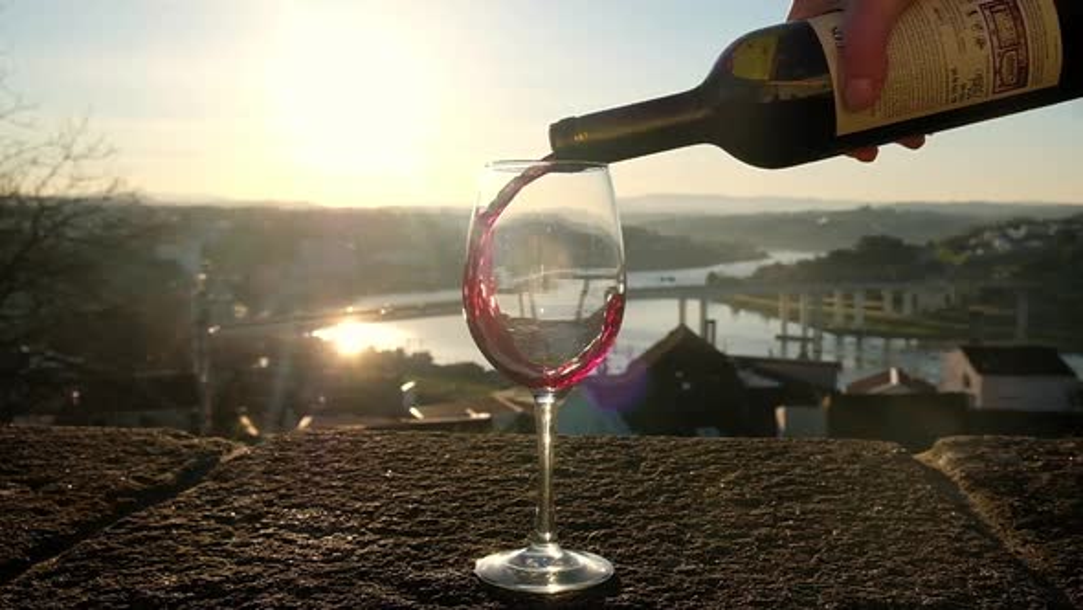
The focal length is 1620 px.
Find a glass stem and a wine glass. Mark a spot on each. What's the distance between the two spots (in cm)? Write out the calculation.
Glass stem: pixel (546, 469), depth ~ 74.1 cm
Wine glass: pixel (544, 322), depth ~ 77.7 cm
Difference across the image ~ 6.7 cm
Depth difference = 77.7 - 74.1 = 3.6 cm
Distance = sqrt(difference across the image**2 + depth difference**2) = sqrt(6.7**2 + 3.6**2) = 7.6 cm
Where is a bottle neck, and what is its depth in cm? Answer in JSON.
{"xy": [634, 129], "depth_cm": 91.9}
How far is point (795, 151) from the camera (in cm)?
101.8
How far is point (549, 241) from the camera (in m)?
0.787
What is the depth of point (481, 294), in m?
0.790
